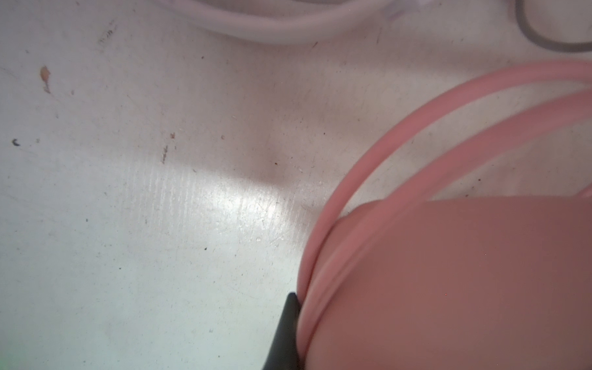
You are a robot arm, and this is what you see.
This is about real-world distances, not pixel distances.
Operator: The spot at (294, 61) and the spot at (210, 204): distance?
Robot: 9.2 centimetres.
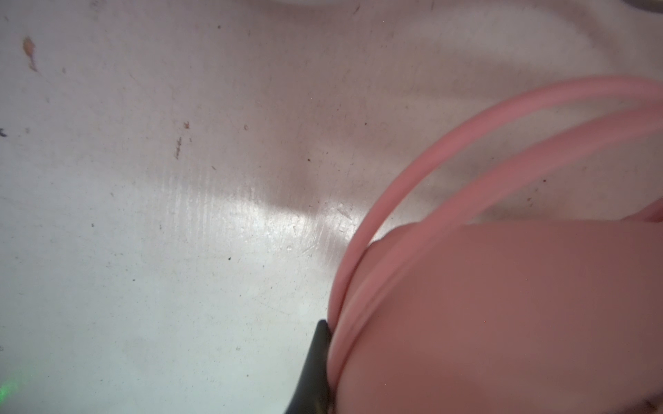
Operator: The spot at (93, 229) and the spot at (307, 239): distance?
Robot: 10.9 centimetres.
